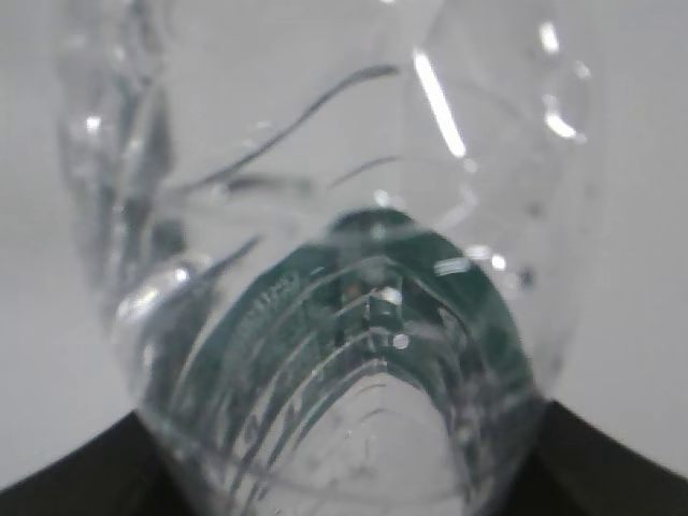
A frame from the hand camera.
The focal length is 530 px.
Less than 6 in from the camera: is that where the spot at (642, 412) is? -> Nope.
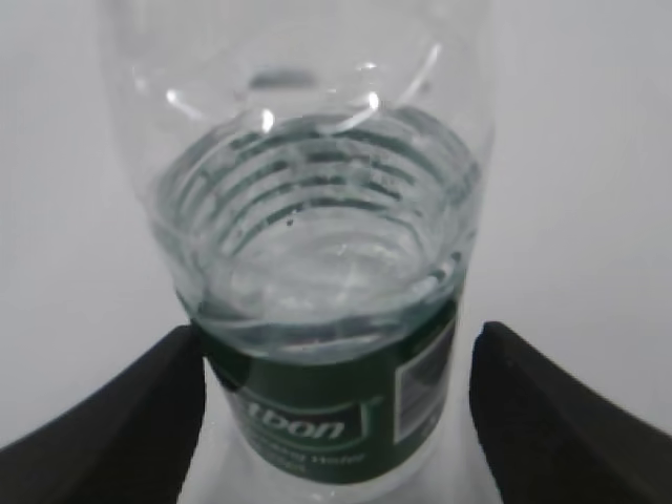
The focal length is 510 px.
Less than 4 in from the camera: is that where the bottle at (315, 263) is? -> Nope.
